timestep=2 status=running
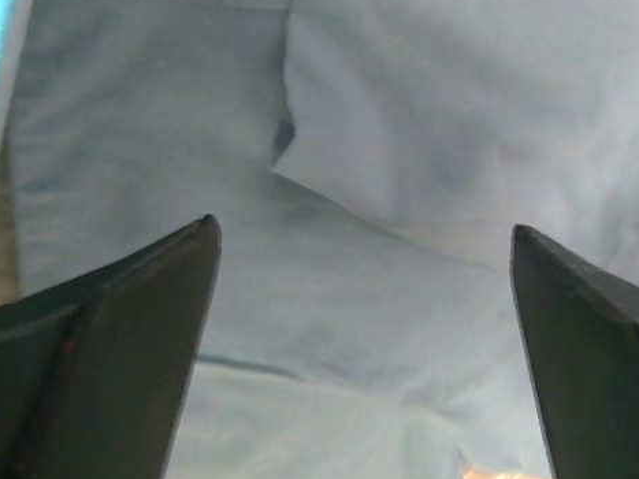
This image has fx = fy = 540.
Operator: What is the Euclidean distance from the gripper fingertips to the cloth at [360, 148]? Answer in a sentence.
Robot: From the fingertips, the distance to the cloth at [360, 148] comes to 67mm.
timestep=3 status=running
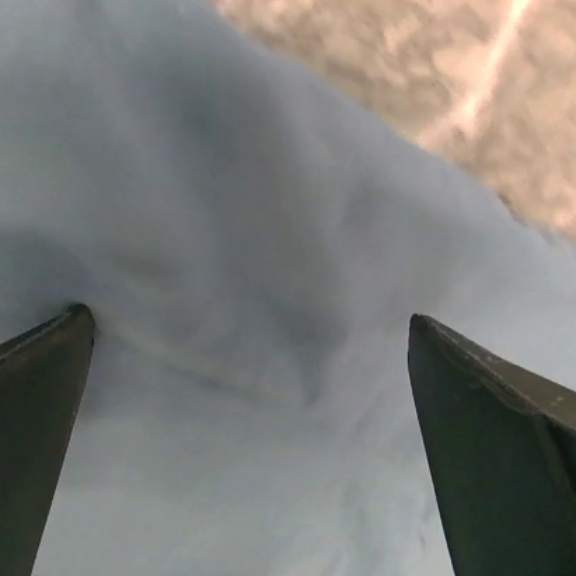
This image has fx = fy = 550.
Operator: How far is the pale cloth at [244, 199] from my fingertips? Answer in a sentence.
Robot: The distance separating the pale cloth at [244, 199] from the fingertips is 35mm.
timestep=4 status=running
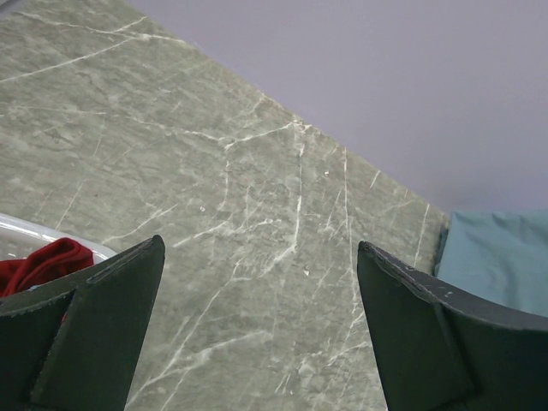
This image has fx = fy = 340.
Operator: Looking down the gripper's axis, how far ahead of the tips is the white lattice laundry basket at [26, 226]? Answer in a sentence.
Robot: Ignoring sideways offset, the white lattice laundry basket at [26, 226] is ahead of the fingertips along the gripper's pointing direction by 63mm.
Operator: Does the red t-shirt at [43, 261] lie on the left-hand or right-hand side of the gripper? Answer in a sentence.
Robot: The red t-shirt at [43, 261] is positioned to the gripper's left.
